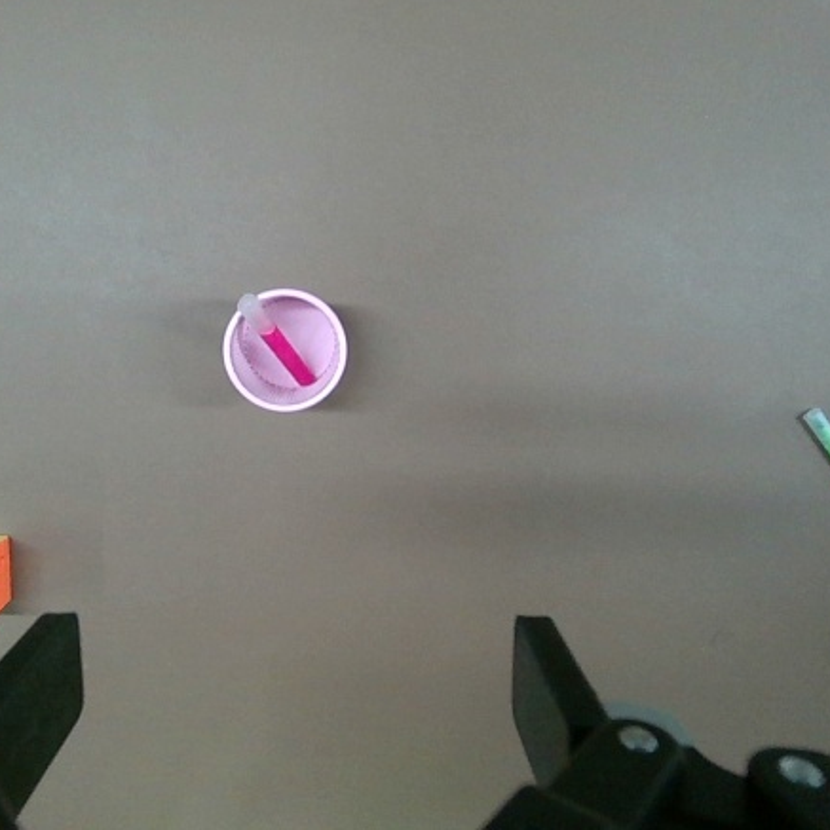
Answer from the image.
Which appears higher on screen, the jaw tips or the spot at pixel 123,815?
In the frame, the jaw tips appear higher than the spot at pixel 123,815.
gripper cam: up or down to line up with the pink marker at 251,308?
Up, in the image.
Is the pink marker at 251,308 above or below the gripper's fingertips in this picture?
The pink marker at 251,308 appears above the gripper's fingertips in the picture.
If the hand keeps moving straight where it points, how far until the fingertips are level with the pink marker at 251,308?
Roughly 376 mm ahead of the tips.
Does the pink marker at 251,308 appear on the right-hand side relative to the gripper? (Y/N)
N
